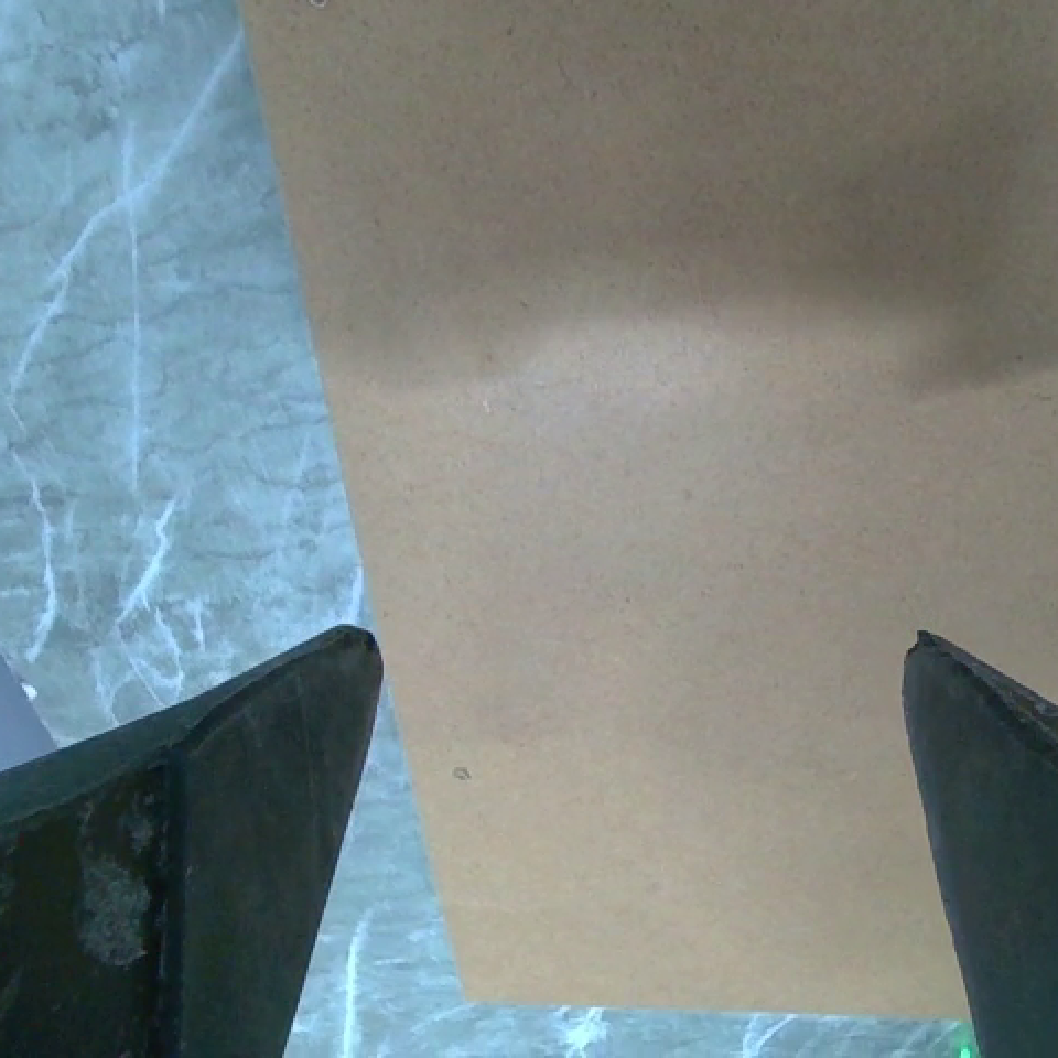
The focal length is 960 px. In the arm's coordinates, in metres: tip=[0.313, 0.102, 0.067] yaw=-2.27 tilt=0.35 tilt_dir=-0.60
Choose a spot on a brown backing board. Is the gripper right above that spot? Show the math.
Brown backing board: pixel (1030, 329)
Spot straight below the gripper: (657, 476)
Error right in the image ~ 0.070 m
Error up in the image ~ 0.034 m
Image right, in the arm's axes = (cos(yaw), sin(yaw)) = (cos(-2.27), sin(-2.27)) = (-0.644, -0.765)
Image up, in the arm's axes = (-sin(yaw), cos(yaw)) = (0.765, -0.644)
Move = error right * image right + error up * image up = 0.070 * (-0.644, -0.765) + 0.034 * (0.765, -0.644) = (-0.019, -0.075) m
Goal = tip + move = (0.313, 0.102) + (-0.019, -0.075) = (0.294, 0.027) m
Distance to move = sqrt((-0.019)**2 + (-0.075)**2) = 0.077 m
Lined up (within 0.02 m)? 0.077 >= 0.02, so no
